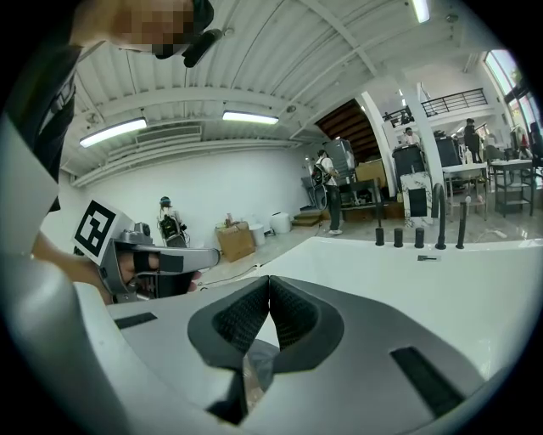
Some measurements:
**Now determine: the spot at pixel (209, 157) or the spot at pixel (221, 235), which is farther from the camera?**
spot at pixel (209, 157)

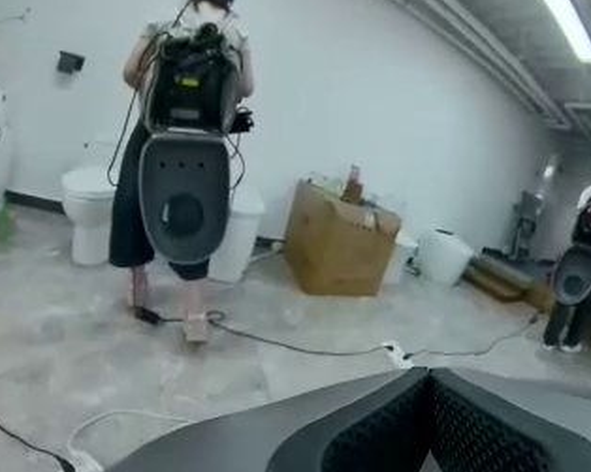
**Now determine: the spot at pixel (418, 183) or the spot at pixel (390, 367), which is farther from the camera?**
spot at pixel (418, 183)

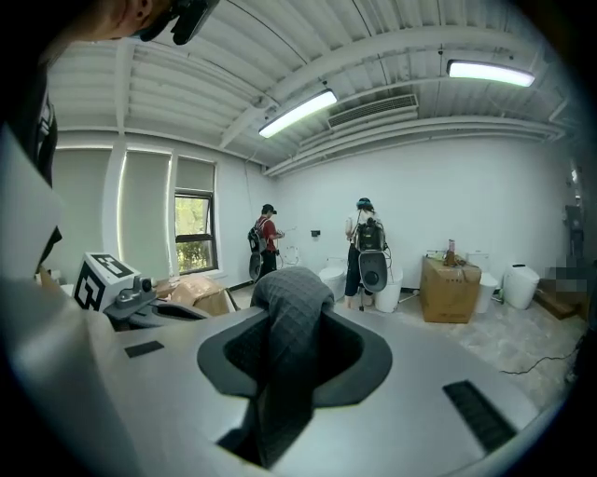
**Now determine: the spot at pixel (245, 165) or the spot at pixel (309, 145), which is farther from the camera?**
spot at pixel (245, 165)

